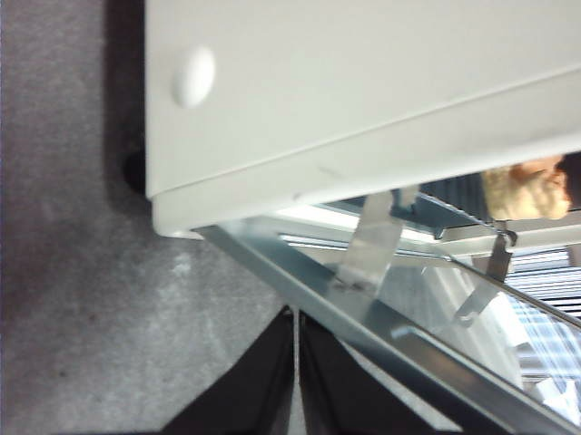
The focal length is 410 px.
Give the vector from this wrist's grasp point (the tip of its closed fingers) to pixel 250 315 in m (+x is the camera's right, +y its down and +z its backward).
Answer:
(-0.025, 0.025, -0.084)

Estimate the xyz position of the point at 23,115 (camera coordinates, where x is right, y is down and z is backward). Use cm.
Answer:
(-9.3, -3.5, -14.1)

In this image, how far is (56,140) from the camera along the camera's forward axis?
149 mm

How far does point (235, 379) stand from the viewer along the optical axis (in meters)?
0.080

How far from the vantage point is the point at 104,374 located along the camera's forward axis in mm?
148

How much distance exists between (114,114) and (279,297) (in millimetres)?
130

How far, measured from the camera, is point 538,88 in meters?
0.076

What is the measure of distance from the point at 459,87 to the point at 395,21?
0.023 metres

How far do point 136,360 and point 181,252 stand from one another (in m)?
0.049

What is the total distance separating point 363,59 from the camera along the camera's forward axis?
97mm

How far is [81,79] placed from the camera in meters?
0.161

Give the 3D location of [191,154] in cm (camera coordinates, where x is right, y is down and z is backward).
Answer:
(-3.3, -2.0, -12.9)

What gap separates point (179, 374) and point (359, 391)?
0.121 metres

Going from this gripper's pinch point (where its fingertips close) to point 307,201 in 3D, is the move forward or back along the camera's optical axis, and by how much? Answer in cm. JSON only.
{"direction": "back", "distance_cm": 2.7}

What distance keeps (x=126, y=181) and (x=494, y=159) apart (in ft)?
0.460

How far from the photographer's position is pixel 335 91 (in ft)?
0.331

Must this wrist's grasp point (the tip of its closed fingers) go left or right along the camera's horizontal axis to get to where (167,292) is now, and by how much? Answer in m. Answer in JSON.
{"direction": "left", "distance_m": 0.055}

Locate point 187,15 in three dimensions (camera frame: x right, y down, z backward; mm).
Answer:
(-36, -67, -137)

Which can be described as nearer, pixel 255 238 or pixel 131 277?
pixel 255 238

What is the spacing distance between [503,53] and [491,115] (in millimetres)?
12

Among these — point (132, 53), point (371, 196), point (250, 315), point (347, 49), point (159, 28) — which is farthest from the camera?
point (250, 315)

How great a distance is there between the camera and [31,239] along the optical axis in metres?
0.136

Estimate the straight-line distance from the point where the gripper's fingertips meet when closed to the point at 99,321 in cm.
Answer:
7.4

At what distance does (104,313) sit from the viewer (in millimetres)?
152

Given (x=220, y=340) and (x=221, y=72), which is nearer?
(x=221, y=72)

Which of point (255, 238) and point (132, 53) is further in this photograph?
point (132, 53)

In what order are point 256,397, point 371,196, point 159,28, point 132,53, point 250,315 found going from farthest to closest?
point 250,315 > point 132,53 > point 159,28 > point 371,196 > point 256,397
